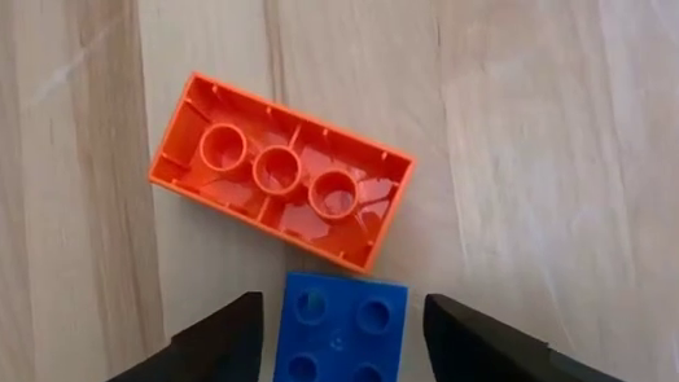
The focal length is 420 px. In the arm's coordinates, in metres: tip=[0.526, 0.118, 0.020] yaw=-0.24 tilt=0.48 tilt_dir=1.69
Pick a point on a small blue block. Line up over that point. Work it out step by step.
Small blue block: at (344, 338)
Where the gripper would land: (352, 306)
Gap right in the image ≈ -0.002 m
Gap up in the image ≈ -0.009 m
Image right, in the arm's axes = (cos(yaw), sin(yaw)) = (cos(-0.24), sin(-0.24)) = (0.971, -0.238)
Image up, in the arm's axes = (-sin(yaw), cos(yaw)) = (0.238, 0.971)
Move = gap right * image right + gap up * image up = -0.002 * (0.971, -0.238) + (-0.009) * (0.238, 0.971) = (-0.004, -0.008) m
Goal = tip + move = (0.526, 0.118) + (-0.004, -0.008) = (0.522, 0.110) m
Length of the move = sqrt((-0.004)^2 + (-0.008)^2) = 0.009 m
Lined up before the move (within 0.02 m)? 0.009 < 0.02, so yes
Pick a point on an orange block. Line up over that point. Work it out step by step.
Orange block: at (280, 170)
Where the gripper would land: (352, 306)
Gap right in the image ≈ -0.019 m
Gap up in the image ≈ 0.036 m
Image right, in the arm's axes = (cos(yaw), sin(yaw)) = (cos(-0.24), sin(-0.24)) = (0.971, -0.238)
Image up, in the arm's axes = (-sin(yaw), cos(yaw)) = (0.238, 0.971)
Move = gap right * image right + gap up * image up = -0.019 * (0.971, -0.238) + 0.036 * (0.238, 0.971) = (-0.010, 0.039) m
Goal = tip + move = (0.526, 0.118) + (-0.010, 0.039) = (0.516, 0.157) m
Length of the move = sqrt((-0.010)^2 + 0.039^2) = 0.040 m
Lined up before the move (within 0.02 m)? 0.040 >= 0.02, so no
